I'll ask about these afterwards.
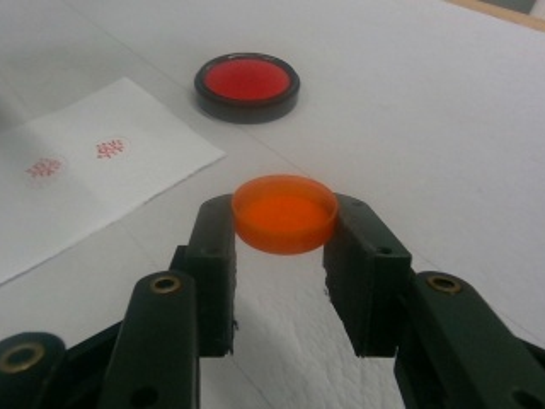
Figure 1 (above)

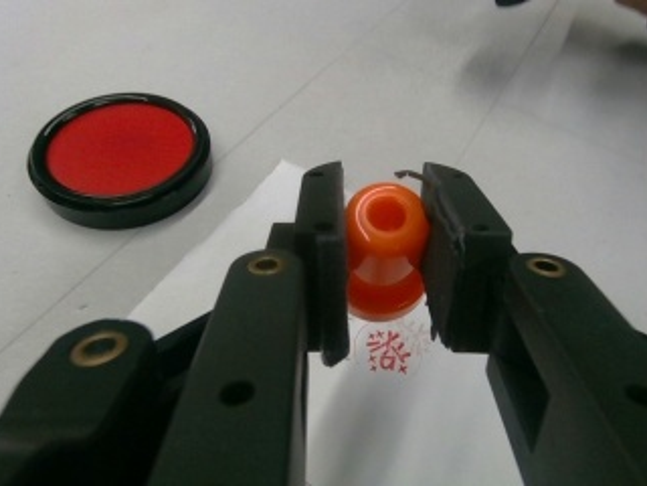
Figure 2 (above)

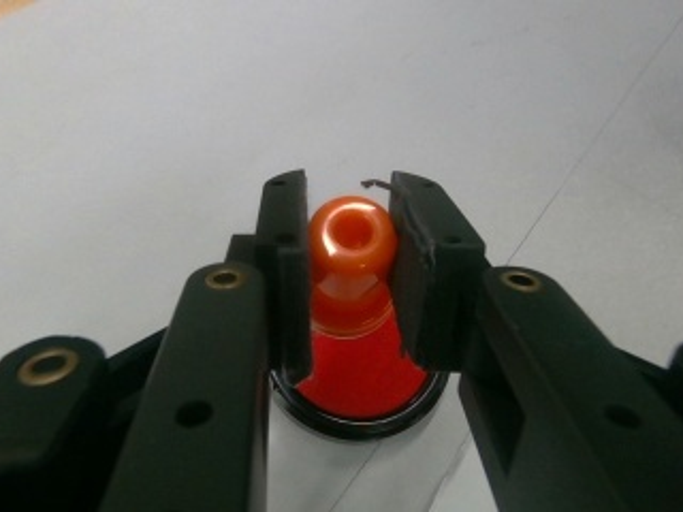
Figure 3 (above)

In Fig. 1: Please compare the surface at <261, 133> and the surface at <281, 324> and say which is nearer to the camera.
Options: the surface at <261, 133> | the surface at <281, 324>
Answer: the surface at <281, 324>
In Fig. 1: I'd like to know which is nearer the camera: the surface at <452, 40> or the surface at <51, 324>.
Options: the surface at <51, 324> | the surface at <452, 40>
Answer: the surface at <51, 324>
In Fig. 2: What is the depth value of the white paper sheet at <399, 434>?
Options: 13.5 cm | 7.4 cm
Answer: 13.5 cm
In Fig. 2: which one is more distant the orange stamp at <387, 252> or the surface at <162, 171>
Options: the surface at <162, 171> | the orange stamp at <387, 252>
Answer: the surface at <162, 171>
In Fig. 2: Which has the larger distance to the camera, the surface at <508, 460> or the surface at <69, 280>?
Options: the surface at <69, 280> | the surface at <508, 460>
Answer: the surface at <69, 280>
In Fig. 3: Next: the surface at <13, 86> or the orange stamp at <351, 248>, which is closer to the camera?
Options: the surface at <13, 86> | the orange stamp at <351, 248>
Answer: the orange stamp at <351, 248>
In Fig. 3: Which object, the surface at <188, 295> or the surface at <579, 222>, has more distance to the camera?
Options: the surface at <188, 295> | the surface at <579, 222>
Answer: the surface at <579, 222>
